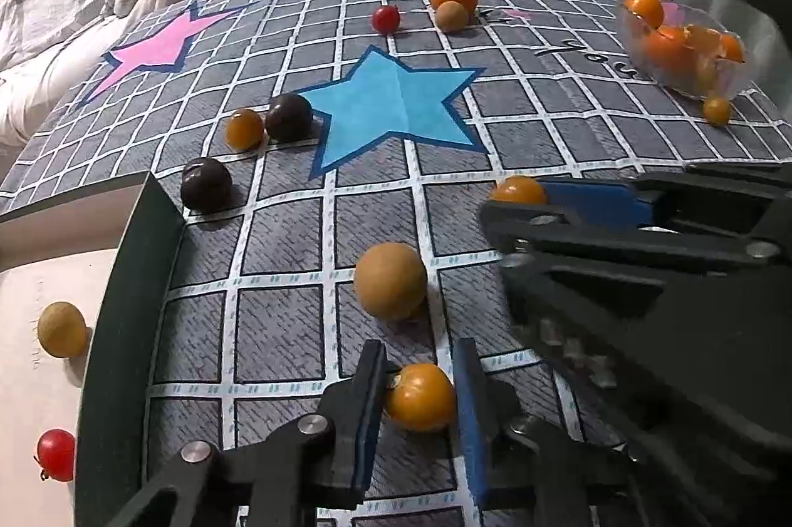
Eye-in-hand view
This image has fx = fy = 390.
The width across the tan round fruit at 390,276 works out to 24 millimeters.
